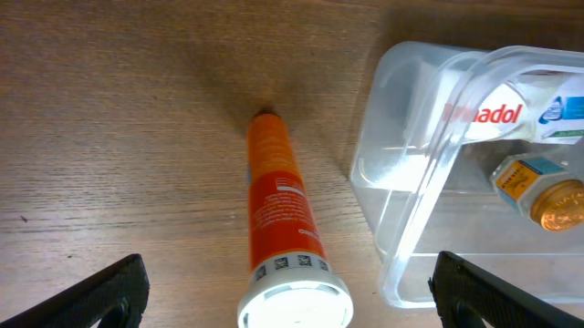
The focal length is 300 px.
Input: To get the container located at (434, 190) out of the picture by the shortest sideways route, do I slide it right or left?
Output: right
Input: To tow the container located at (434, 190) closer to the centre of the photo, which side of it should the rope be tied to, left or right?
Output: left
